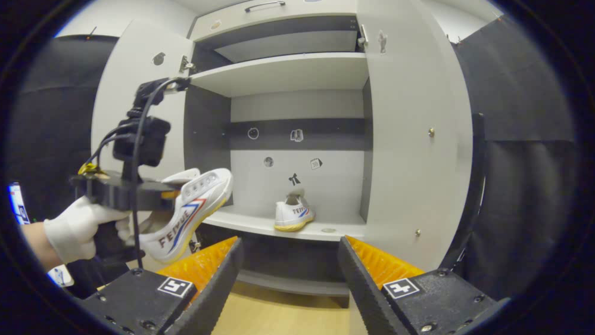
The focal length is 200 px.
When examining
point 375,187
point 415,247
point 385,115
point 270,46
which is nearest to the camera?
point 415,247

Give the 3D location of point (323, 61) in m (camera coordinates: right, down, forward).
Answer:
(0.064, -0.278, 0.378)

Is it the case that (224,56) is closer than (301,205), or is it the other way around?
(301,205)

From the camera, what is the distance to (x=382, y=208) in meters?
0.276

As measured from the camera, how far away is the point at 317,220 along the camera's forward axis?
20.45 inches

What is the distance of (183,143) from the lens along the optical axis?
1.473ft

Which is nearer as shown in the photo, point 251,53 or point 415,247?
point 415,247

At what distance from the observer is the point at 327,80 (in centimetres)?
50.7

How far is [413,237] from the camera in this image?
0.153 meters

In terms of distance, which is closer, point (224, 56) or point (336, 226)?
point (336, 226)

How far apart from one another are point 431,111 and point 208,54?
672 millimetres

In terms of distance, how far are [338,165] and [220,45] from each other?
62.1 cm

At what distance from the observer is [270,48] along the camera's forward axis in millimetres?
553

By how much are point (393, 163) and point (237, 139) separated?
59.6 cm

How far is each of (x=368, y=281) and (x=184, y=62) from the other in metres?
0.630

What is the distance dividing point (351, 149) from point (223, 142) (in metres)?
0.453

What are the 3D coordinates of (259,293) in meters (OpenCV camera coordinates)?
(-0.123, 0.491, 0.510)

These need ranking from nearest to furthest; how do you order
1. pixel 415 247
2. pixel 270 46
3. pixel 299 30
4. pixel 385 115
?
pixel 415 247 → pixel 385 115 → pixel 299 30 → pixel 270 46

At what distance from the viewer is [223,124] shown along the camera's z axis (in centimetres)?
64.9

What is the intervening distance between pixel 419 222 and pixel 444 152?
0.261 ft

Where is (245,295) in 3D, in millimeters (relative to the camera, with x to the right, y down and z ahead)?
(-172, 498, 491)

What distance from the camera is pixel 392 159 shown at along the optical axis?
240mm

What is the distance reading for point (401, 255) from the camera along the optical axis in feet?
0.552
